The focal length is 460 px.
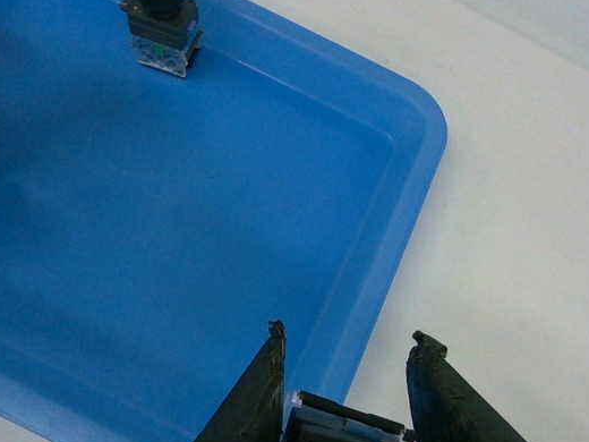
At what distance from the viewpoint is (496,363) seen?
25.1cm

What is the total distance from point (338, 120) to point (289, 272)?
0.362 feet

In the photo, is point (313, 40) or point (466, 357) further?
point (313, 40)

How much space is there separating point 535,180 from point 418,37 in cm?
13.7

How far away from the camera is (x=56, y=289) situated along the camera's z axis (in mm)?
229

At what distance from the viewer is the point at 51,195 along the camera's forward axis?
0.818 ft

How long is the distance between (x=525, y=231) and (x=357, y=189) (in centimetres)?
11.4

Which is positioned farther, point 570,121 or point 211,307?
point 570,121

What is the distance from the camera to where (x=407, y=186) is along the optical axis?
0.254 metres

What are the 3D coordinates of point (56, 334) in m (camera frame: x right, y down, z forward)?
(-0.117, 0.056, 0.220)

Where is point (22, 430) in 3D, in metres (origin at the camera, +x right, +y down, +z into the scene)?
(-0.125, 0.096, 0.203)

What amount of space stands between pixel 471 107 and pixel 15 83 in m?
0.297

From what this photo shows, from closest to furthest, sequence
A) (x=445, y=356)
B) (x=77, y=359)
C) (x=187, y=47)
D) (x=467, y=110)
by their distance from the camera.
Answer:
(x=77, y=359)
(x=445, y=356)
(x=187, y=47)
(x=467, y=110)

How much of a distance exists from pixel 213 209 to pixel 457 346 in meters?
0.159

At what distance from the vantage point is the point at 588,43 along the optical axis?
0.375 m

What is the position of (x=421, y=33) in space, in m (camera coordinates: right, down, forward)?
(0.097, -0.142, 0.349)

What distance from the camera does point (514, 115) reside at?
331 millimetres

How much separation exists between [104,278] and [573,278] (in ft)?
0.920

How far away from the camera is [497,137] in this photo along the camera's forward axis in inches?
12.55

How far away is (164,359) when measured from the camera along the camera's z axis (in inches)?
8.75

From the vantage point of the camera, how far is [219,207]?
0.262m

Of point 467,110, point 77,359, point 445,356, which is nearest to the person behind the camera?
point 77,359

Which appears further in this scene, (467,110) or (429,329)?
(467,110)
